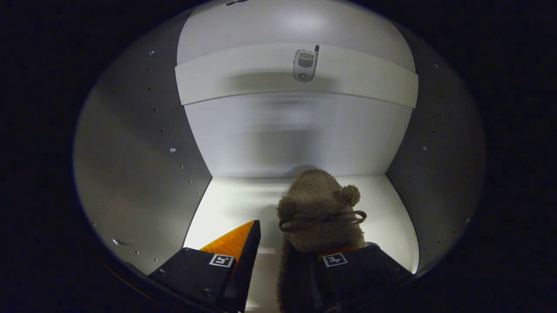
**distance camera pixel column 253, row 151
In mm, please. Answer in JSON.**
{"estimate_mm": 204}

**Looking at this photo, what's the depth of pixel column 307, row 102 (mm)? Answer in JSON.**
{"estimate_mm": 152}

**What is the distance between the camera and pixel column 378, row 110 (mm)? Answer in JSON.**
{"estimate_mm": 148}

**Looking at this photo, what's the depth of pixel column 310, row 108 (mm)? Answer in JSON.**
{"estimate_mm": 157}

